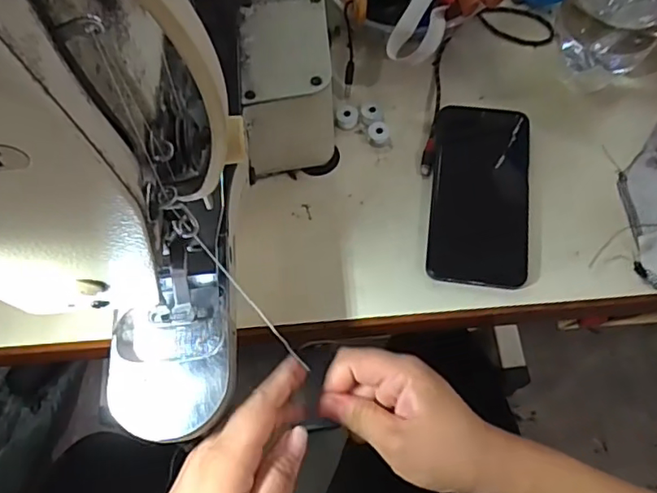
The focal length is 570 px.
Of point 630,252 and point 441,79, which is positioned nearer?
point 630,252

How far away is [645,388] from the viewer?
3.732 ft

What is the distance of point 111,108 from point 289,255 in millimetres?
289

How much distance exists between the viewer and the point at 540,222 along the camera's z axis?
477mm

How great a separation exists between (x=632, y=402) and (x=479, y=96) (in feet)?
2.832

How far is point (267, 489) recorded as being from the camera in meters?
0.312

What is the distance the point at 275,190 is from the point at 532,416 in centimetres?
83.6

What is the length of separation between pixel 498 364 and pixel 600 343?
0.249 meters

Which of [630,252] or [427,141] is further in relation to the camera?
[427,141]

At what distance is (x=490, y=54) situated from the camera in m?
0.551

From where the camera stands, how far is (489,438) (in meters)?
0.359

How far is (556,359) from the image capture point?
114.3 centimetres

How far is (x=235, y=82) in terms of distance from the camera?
1.396 ft

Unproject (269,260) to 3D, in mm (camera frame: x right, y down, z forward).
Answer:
(-47, 11, 461)

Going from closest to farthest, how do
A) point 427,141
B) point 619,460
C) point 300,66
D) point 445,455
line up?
point 445,455 < point 300,66 < point 427,141 < point 619,460

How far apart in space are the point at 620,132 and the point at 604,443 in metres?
0.795

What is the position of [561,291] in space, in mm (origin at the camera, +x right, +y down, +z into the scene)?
(182, 35, 451)

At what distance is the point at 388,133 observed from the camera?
51.5 cm

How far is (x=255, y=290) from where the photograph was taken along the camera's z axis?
17.65 inches

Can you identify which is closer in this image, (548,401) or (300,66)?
(300,66)

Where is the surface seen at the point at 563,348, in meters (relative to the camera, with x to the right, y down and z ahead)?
(0.468, 0.204, 1.153)

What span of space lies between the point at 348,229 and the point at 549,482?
9.27 inches

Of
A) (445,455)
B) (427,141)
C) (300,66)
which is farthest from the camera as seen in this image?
(427,141)
